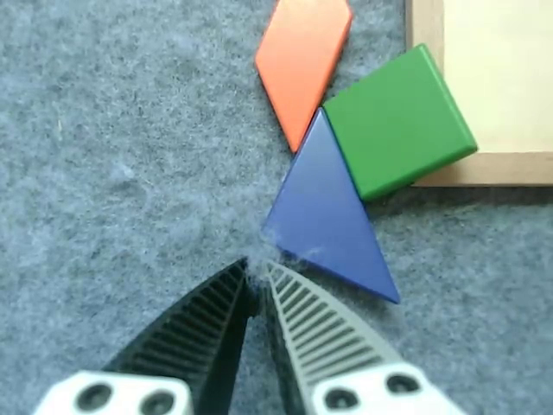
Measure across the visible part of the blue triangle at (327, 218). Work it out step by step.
True span ~ 3.0 cm
Opposite edges: (272, 241), (362, 204)
Span in the image = sqrt((362 - 272)**2 + (241 - 204)**2) = 97 px
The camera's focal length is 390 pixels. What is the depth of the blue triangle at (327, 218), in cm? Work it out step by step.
Distance = focal length * true span / span in the image = 390 * 3.0 / 97 = 12.1 cm
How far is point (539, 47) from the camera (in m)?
0.126
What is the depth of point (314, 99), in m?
0.125
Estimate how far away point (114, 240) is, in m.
0.136
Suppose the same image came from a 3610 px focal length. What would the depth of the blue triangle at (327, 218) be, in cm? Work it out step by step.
Distance = focal length * true span / span in the image = 3610 * 3.0 / 97 = 111.6 cm
